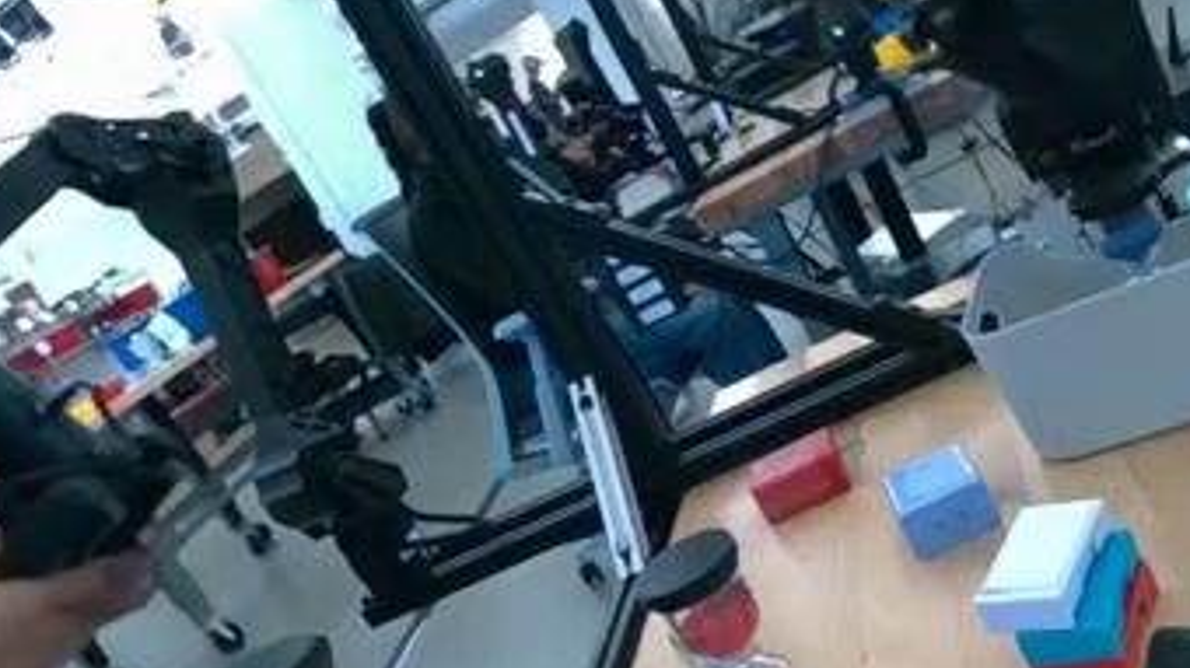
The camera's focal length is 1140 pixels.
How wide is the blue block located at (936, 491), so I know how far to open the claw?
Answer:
4.4 centimetres
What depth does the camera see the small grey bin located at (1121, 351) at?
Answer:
53.5 centimetres
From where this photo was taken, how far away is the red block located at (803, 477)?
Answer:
69.3 centimetres
